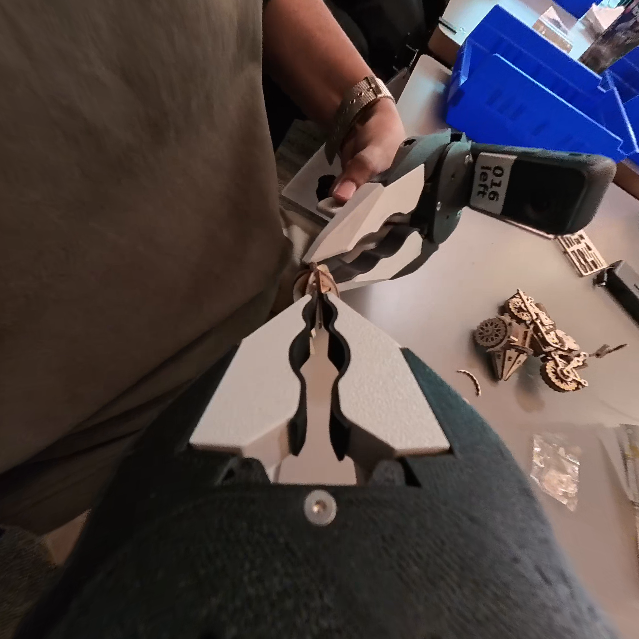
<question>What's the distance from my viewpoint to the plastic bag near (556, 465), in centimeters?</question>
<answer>28.3 cm or so.</answer>
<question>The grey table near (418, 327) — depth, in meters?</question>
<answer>About 0.297 m from the camera.</answer>
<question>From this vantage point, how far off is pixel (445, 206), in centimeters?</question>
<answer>The camera is 20.7 cm from pixel (445, 206).</answer>
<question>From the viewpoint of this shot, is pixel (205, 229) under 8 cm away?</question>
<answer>no</answer>
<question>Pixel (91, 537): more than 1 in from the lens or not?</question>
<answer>yes</answer>
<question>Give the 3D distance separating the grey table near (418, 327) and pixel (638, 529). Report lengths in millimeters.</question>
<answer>About 314 mm apart.</answer>
